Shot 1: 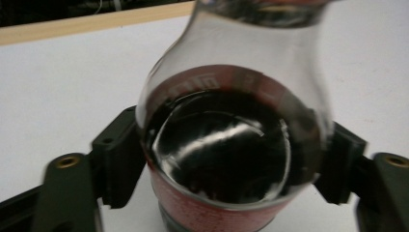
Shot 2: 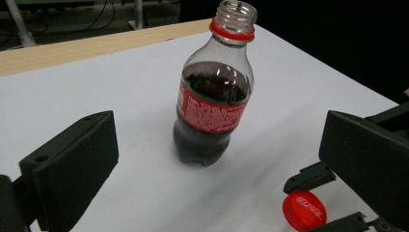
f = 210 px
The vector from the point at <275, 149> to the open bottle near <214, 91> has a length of 15.1 cm.
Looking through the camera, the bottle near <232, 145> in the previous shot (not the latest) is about 6.5 cm away.
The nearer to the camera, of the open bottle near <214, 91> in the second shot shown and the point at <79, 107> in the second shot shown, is the open bottle near <214, 91> in the second shot shown.
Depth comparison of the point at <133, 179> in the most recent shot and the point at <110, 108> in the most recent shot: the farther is the point at <110, 108> in the most recent shot.
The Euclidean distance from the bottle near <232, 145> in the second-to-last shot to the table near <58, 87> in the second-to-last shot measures 21.7 cm.
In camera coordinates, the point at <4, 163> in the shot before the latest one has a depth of 15.5 cm.
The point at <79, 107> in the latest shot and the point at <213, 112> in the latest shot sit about 18.1 cm from each other.
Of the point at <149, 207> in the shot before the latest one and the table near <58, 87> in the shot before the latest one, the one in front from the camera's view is the point at <149, 207> in the shot before the latest one.
